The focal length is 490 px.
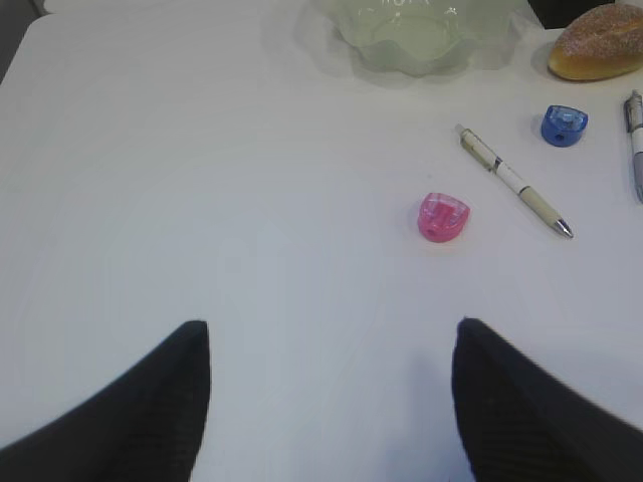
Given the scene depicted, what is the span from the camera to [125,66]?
1.866ft

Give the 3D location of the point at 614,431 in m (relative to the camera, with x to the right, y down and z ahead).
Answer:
(0.043, 0.031, 0.074)

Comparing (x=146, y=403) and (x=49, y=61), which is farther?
(x=49, y=61)

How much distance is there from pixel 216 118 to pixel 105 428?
462 millimetres

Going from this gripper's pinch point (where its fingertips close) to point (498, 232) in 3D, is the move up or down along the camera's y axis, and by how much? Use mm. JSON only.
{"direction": "up", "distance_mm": 25}

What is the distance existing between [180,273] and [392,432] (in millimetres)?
201

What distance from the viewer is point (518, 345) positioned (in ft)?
1.144

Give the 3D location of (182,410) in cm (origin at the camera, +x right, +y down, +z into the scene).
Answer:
(-2.8, 3.7, 9.8)

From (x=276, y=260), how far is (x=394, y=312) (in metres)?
0.103

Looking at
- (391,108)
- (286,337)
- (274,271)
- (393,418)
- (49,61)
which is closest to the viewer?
(393,418)

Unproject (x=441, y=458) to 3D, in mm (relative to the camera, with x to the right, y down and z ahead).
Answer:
(74, 145, 308)

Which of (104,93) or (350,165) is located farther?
(104,93)

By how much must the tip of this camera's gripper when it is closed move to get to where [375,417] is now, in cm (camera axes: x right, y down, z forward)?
(3.2, 9.4, 20.4)

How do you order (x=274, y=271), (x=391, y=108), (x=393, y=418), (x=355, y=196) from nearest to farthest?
1. (x=393, y=418)
2. (x=274, y=271)
3. (x=355, y=196)
4. (x=391, y=108)

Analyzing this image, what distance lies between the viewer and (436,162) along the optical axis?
1.501ft

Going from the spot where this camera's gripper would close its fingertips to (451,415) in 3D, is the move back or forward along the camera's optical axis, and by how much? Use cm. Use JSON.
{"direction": "forward", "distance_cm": 20.3}

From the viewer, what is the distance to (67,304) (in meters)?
0.386

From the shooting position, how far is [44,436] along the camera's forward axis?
0.072m

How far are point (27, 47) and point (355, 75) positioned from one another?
15.74 inches

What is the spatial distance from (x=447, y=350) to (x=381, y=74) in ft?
1.037

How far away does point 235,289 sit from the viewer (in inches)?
15.22

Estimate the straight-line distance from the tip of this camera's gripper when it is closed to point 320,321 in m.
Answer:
0.250

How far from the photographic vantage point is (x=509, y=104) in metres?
0.500

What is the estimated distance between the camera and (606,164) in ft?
1.463

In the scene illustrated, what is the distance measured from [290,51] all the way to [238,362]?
1.216ft

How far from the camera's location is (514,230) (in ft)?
1.336

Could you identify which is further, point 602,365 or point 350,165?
point 350,165
